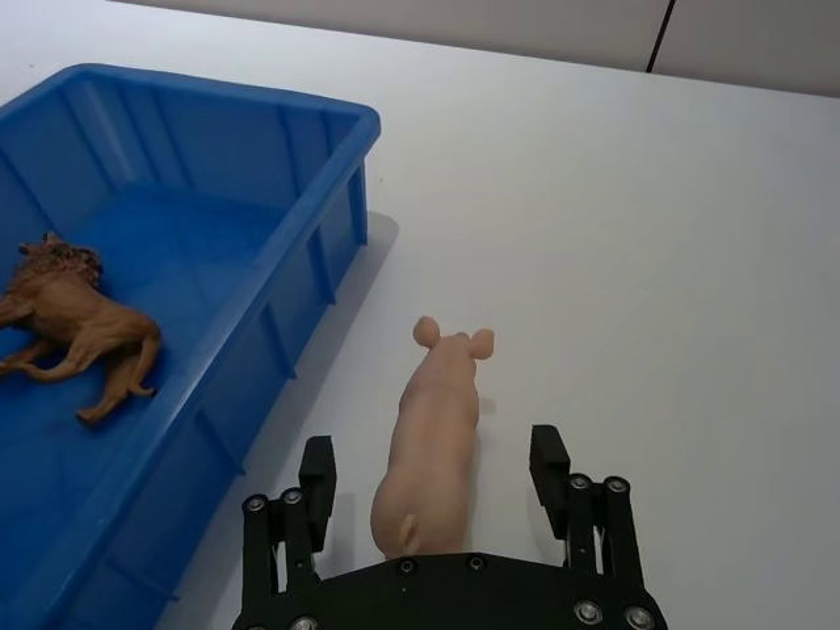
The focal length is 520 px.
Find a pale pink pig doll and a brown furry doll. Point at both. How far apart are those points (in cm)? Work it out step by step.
Pale pink pig doll: pixel (432, 440), depth ≈ 16.2 cm
Brown furry doll: pixel (72, 322), depth ≈ 21.8 cm
Difference across the image ≈ 15.6 cm
Depth difference = 21.8 - 16.2 = 5.6 cm
Total distance = √(difference across the image² + depth difference²) = √(15.6² + 5.6²) = 16.6 cm
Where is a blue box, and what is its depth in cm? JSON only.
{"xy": [238, 96], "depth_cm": 26.1}
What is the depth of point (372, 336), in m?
0.252
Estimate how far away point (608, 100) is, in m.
0.400
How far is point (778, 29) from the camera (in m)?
0.399
